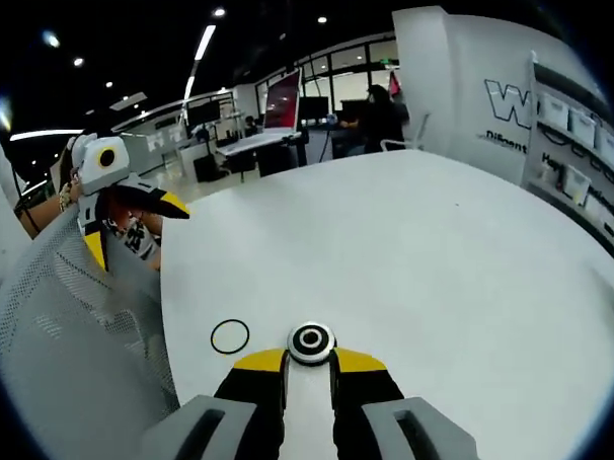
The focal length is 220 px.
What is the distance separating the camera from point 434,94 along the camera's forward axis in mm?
1428

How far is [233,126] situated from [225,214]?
3.973 metres

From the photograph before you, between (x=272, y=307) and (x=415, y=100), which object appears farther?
(x=415, y=100)

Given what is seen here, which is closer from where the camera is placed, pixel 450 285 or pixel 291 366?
pixel 291 366

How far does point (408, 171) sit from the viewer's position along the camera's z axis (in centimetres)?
64.1

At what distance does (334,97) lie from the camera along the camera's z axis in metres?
3.263

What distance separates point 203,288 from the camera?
256mm

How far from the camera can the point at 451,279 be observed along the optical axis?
0.233 meters

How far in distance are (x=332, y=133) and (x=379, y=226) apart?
6.034ft

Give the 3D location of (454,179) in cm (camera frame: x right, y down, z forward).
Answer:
(49.1, -17.7, 58.3)

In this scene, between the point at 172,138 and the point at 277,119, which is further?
the point at 172,138

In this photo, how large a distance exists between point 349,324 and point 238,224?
0.285m

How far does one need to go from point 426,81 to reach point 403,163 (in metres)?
1.538

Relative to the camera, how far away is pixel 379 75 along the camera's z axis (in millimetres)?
2390

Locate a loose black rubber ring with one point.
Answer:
(230, 337)

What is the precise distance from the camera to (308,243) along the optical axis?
1.070 feet

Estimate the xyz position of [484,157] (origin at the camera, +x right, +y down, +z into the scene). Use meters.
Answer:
(1.379, -0.597, 1.179)

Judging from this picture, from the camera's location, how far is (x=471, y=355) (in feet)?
0.456
